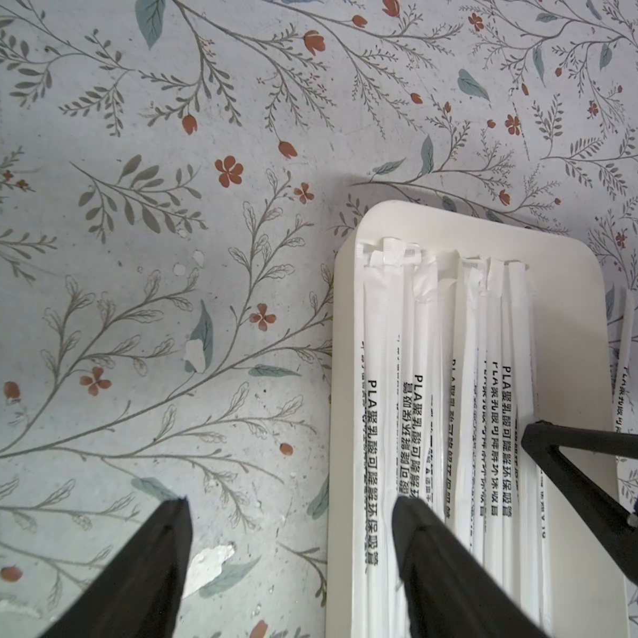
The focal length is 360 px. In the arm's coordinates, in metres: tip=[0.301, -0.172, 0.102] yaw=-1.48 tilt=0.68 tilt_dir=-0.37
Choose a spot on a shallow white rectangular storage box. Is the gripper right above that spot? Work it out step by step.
Shallow white rectangular storage box: pixel (565, 275)
Spot straight below the gripper: (243, 444)
Offset right in the picture: about 0.219 m
Offset up in the picture: about 0.094 m
Picture right, in the arm's axes = (cos(yaw), sin(yaw)) = (cos(-1.48), sin(-1.48)) = (0.091, -0.996)
Picture up, in the arm's axes = (-sin(yaw), cos(yaw)) = (0.996, 0.091)
Move = offset right * picture right + offset up * picture up = 0.219 * (0.091, -0.996) + 0.094 * (0.996, 0.091) = (0.114, -0.210) m
New position = tip + move = (0.301, -0.172) + (0.114, -0.210) = (0.415, -0.382) m
Distance to move = sqrt(0.114^2 + (-0.210)^2) = 0.239 m
Lined up (within 0.02 m)? 0.239 >= 0.02, so no
